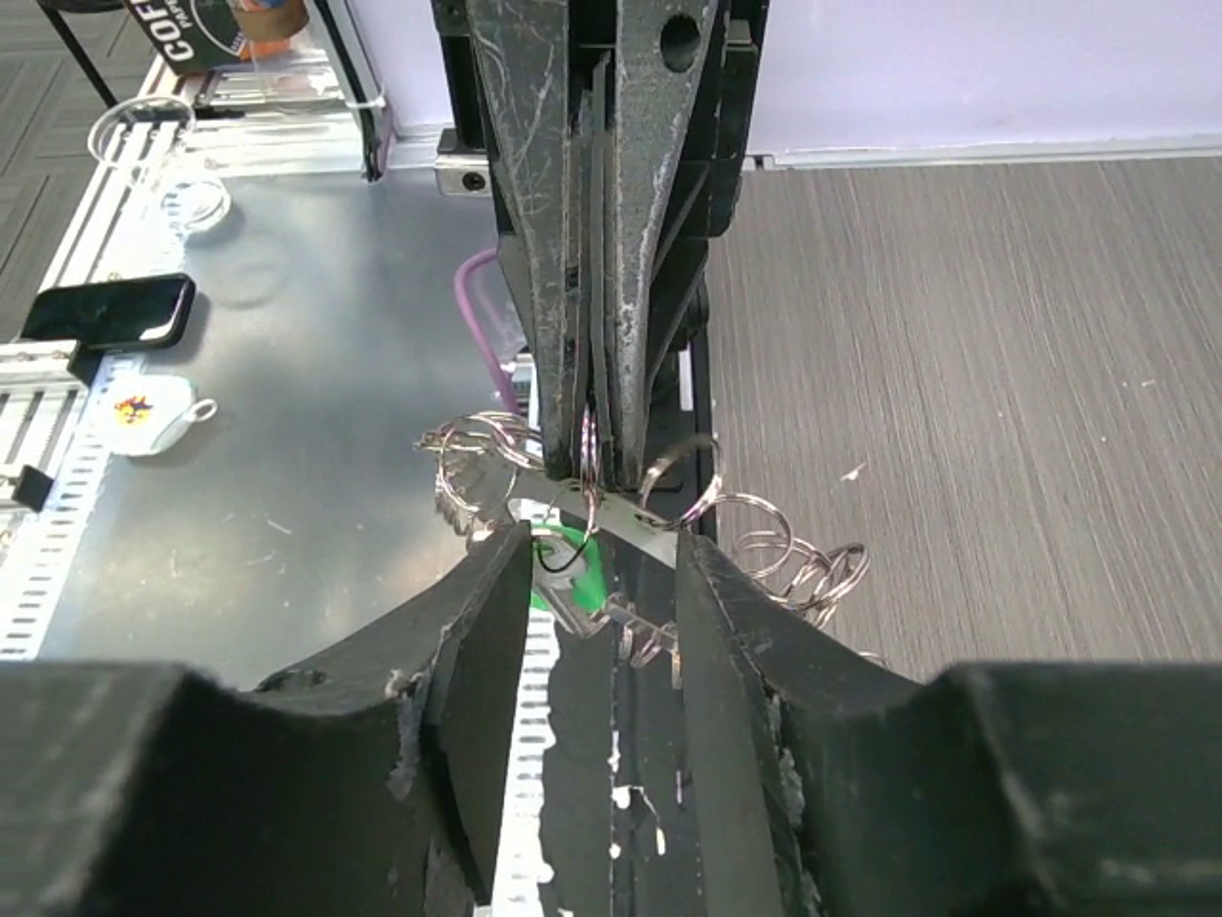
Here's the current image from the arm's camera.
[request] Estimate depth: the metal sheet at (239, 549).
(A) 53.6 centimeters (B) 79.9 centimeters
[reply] A
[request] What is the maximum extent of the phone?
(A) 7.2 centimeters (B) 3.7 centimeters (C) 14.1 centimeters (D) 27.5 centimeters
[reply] C
